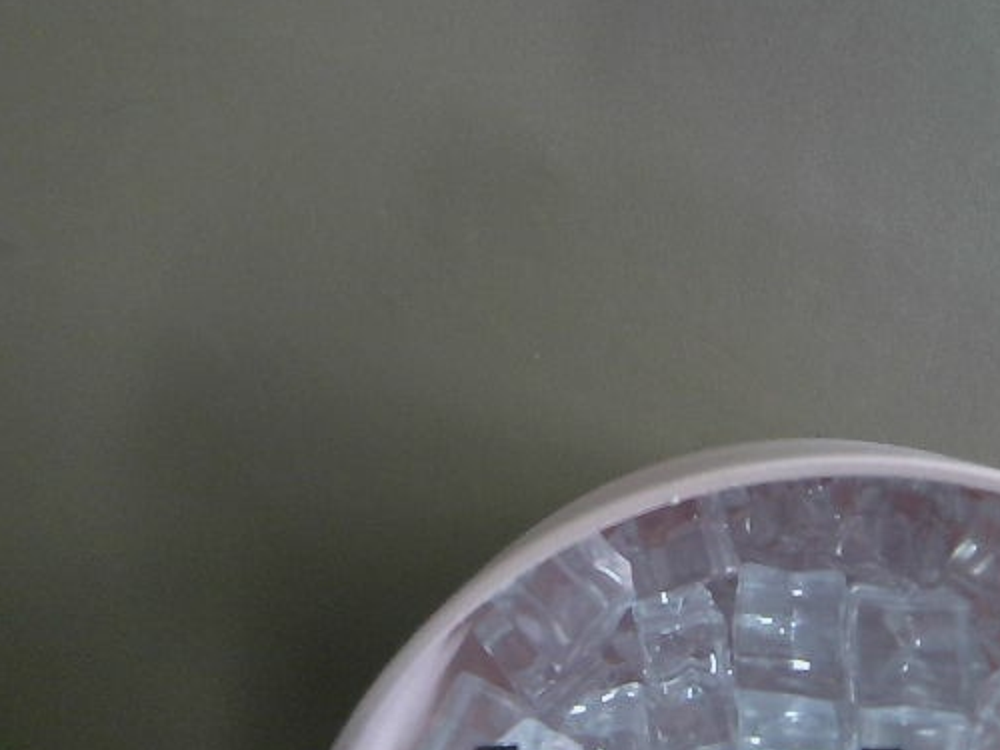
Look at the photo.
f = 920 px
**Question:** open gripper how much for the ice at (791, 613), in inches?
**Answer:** 0.9

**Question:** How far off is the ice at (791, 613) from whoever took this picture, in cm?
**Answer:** 20.1

